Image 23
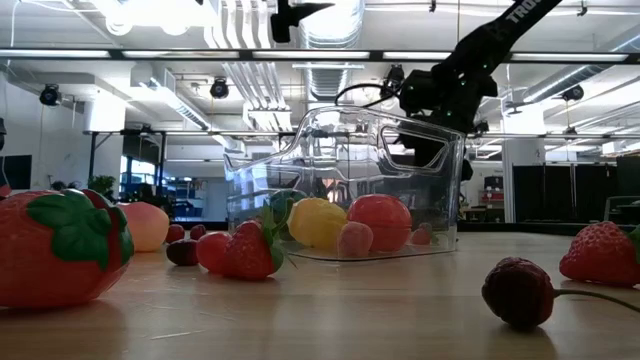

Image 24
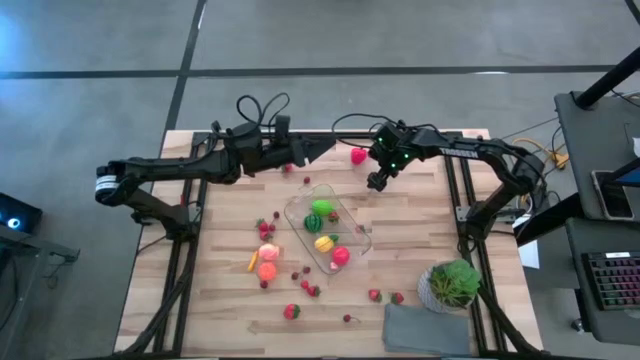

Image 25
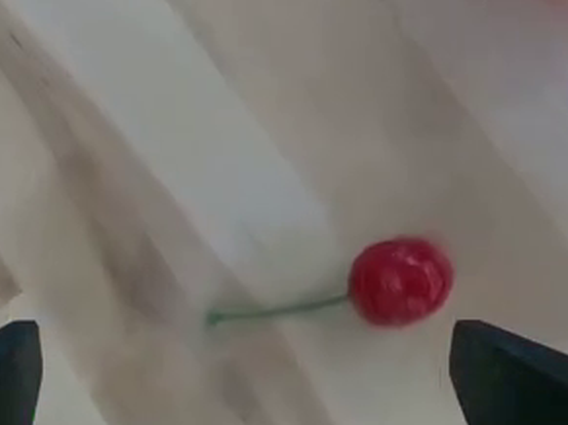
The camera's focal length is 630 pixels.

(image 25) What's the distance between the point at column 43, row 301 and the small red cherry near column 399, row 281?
10.6 centimeters
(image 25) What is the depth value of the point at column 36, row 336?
10.0 centimeters
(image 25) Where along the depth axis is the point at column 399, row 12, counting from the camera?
17.0 centimeters
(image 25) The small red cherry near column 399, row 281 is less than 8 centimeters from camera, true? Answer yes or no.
no
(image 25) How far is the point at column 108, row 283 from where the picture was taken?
18.3 centimeters
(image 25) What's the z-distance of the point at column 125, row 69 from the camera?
18.3 centimeters
